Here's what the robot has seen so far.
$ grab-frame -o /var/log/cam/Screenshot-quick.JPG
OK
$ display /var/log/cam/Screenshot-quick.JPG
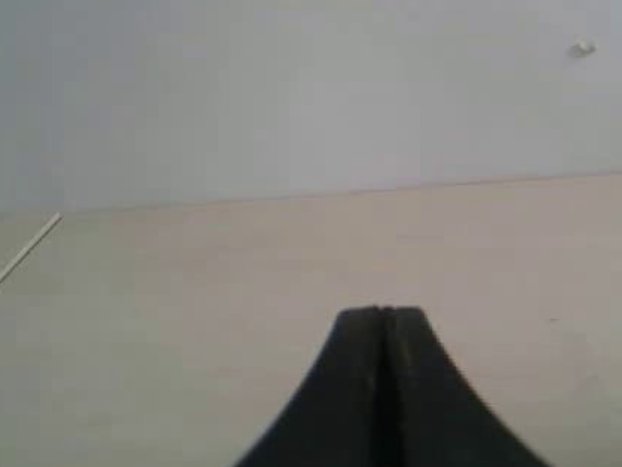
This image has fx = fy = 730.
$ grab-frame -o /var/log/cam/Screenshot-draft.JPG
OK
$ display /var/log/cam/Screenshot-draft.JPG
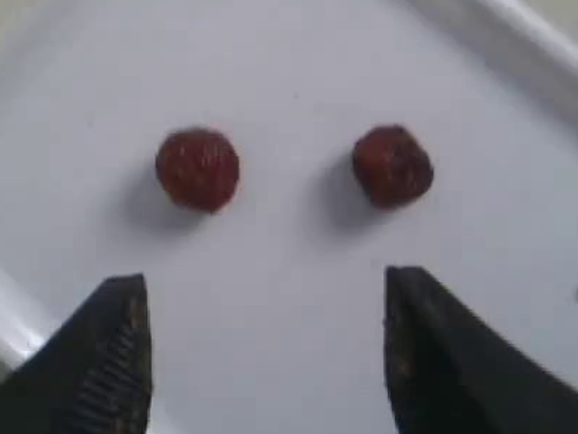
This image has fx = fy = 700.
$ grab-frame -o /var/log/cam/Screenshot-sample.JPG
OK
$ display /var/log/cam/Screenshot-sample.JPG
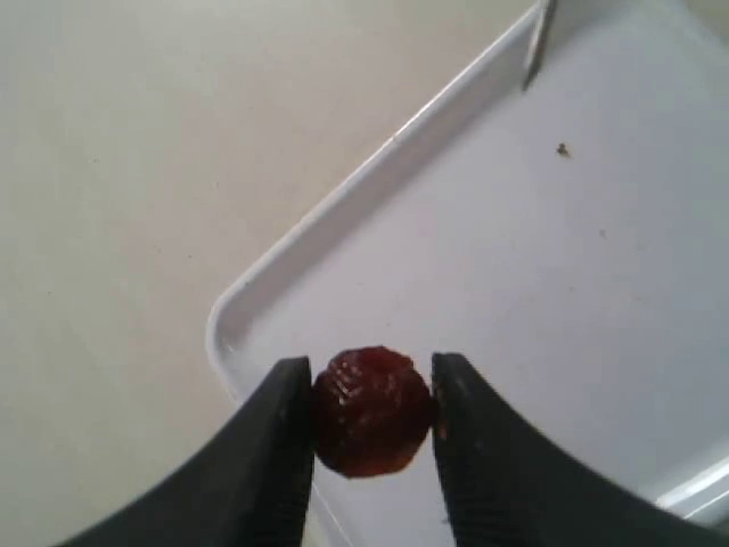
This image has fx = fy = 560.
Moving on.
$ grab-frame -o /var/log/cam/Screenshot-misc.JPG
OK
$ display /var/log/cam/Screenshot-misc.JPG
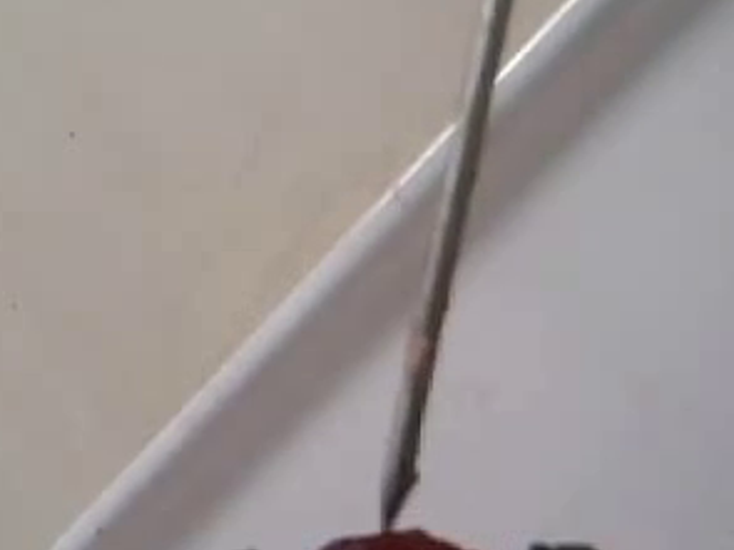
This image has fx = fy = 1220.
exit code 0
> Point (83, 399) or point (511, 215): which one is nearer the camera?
Point (511, 215).
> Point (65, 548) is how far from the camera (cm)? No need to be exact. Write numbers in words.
Twenty-eight centimetres.
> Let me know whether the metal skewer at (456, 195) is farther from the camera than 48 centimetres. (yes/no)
No.
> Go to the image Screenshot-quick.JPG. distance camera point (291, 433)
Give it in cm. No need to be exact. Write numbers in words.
Eight centimetres.
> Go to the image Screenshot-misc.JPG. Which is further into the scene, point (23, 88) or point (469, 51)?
Point (23, 88).
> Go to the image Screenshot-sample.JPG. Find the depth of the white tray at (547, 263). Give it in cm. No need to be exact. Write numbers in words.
Twenty-four centimetres.
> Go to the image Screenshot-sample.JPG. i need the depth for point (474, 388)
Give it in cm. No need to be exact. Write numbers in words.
Ten centimetres.
